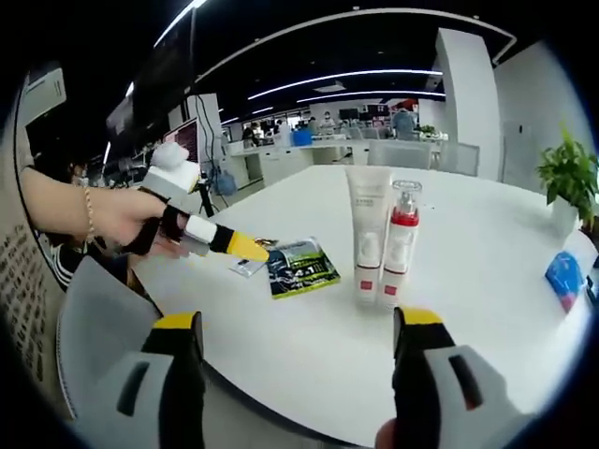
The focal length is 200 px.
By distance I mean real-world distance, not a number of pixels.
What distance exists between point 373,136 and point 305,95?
9.202 ft

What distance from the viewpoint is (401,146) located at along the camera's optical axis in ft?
3.485

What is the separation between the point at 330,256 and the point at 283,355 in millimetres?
219

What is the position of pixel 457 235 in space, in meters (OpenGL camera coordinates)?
(0.381, -0.027, -0.357)

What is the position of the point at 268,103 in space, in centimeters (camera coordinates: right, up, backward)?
(-86.4, 352.5, -493.1)

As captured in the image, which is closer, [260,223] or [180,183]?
[180,183]

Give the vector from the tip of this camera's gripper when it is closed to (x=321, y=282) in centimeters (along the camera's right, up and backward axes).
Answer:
(2.8, -4.2, -19.1)

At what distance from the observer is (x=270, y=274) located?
0.355 metres

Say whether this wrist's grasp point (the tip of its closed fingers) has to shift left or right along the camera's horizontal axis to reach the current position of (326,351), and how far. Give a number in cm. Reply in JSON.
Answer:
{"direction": "right", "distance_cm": 2.4}

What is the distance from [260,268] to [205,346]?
189mm

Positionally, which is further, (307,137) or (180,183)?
(307,137)

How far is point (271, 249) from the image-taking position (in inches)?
17.17

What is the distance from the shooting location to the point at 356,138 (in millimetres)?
3255

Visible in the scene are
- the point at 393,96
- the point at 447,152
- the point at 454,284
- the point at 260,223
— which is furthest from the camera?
the point at 393,96

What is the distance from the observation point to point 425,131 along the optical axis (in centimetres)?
373.6

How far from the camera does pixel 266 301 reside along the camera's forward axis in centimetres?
29.7

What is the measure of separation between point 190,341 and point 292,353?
0.606 feet

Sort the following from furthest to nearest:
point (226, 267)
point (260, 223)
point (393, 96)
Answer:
point (393, 96) → point (260, 223) → point (226, 267)

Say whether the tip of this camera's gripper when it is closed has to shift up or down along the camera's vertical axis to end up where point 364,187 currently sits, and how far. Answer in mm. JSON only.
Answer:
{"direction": "up", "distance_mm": 101}

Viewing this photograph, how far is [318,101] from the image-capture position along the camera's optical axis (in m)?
4.892

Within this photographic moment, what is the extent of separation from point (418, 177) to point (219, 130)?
4.527m

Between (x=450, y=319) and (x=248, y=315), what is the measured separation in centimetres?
30.5

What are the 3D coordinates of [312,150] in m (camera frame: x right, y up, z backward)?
(0.229, 1.180, -2.987)

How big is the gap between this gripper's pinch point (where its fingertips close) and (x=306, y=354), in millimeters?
132

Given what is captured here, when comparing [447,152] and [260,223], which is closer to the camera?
[260,223]

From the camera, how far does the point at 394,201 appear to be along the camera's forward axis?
0.745ft

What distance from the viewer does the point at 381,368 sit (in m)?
0.168
